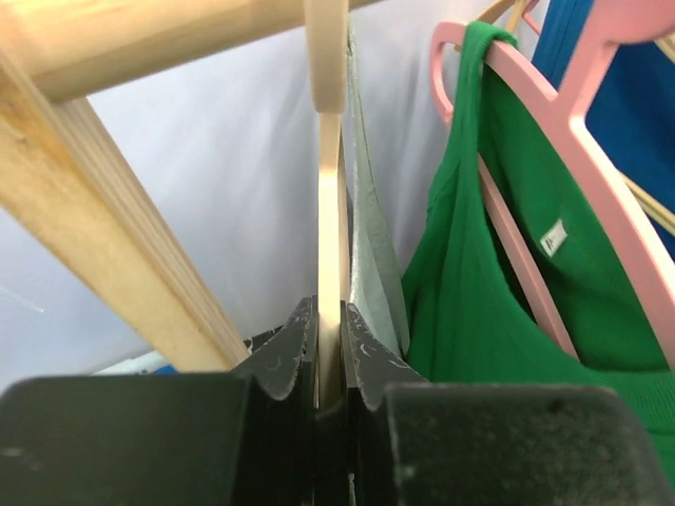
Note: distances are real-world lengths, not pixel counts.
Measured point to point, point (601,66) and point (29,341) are 578 millimeters apart.
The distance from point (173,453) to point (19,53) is 77 millimeters.
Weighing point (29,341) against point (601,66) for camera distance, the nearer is point (601,66).
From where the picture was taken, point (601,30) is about 151 millimeters away.
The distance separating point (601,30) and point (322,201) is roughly 123 millimeters.
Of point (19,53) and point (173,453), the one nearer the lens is point (173,453).
